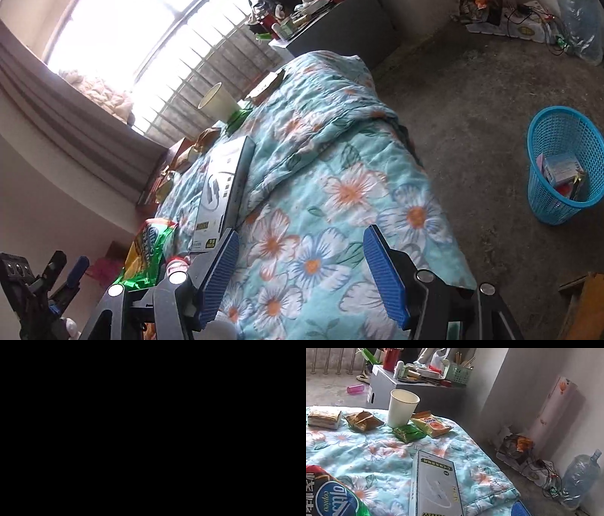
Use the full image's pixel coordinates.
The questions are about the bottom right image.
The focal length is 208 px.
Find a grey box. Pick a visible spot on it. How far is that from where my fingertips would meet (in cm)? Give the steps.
Where the fingertips would meet: pixel (433, 501), depth ≈ 13.1 cm
Grey box: pixel (436, 503), depth ≈ 32.4 cm
Forward = object depth − fingertip depth = 32.4 − 13.1 = 19.3 cm
Right of the fingertips ≈ 0.4 cm
Down from the fingertips ≈ 5.4 cm
Total distance = √(forward² + right² + down²) = √(19.3² + 0.4² + 5.4²) = 20.0 cm
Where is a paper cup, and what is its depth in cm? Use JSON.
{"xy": [401, 408], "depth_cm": 47.6}
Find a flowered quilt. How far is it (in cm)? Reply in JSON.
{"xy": [379, 462], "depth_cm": 39.2}
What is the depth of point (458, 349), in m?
1.499
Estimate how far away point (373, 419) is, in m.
0.480
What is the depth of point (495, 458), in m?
1.569
